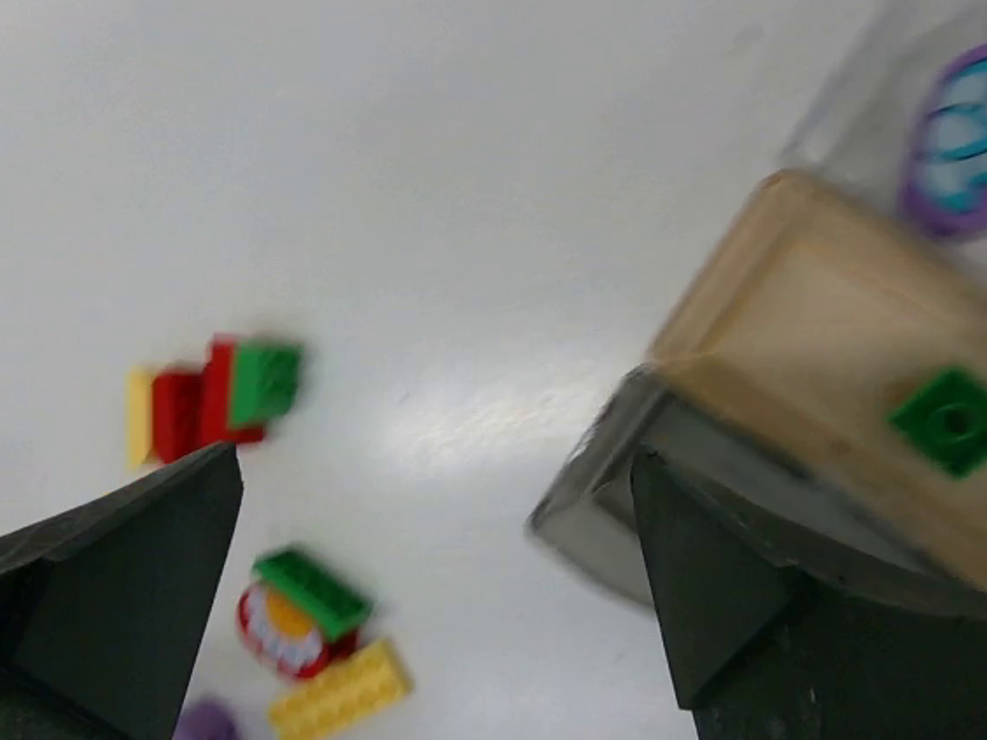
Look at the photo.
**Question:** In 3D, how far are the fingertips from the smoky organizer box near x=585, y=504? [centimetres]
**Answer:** 18.8 centimeters

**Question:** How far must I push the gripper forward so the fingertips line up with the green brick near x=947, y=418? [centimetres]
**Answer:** 6.6 centimeters

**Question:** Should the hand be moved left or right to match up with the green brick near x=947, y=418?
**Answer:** right

